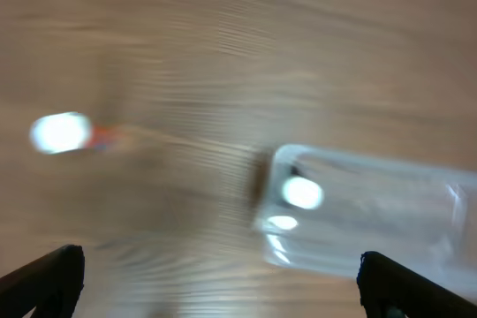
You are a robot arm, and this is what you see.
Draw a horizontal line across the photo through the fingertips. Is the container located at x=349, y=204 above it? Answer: Yes.
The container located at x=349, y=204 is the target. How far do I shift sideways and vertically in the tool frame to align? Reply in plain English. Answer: Go 185 millimetres right and 167 millimetres down.
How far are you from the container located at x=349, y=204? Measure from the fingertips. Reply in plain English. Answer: The container located at x=349, y=204 is 368 millimetres away.
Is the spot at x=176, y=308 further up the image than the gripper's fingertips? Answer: No.
